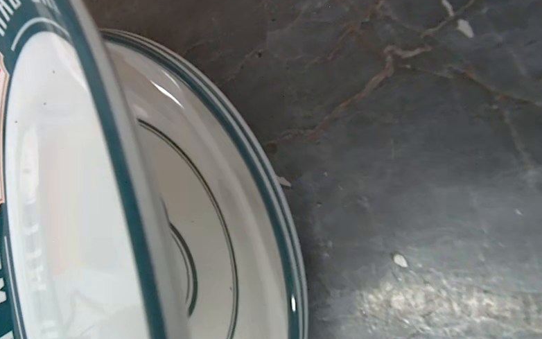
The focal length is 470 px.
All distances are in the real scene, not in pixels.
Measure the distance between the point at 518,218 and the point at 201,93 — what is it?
110mm

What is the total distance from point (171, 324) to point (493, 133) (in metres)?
0.13

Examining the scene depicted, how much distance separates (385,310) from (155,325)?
13.8 centimetres

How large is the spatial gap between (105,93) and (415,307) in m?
0.15

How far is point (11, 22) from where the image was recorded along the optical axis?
13.8cm

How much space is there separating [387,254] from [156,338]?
13.0 cm

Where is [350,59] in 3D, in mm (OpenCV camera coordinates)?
(27, -38, 173)

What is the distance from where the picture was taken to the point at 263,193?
172mm

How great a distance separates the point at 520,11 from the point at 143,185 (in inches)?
5.20

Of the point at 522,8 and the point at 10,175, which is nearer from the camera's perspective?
the point at 522,8

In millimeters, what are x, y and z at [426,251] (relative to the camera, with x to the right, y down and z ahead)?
(51, 26, 178)

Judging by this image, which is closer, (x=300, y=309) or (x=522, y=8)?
(x=522, y=8)

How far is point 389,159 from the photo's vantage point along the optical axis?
0.577 feet

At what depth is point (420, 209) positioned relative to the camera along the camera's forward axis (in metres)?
0.17

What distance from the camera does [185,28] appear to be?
7.81 inches

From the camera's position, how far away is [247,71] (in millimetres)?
191

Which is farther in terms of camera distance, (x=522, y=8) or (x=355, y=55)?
(x=355, y=55)

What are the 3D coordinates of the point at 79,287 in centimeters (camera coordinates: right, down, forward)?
(-7.0, 3.9, 16.3)

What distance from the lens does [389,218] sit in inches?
7.11

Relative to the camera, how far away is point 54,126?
0.15 m

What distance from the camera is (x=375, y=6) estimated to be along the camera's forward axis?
166 mm
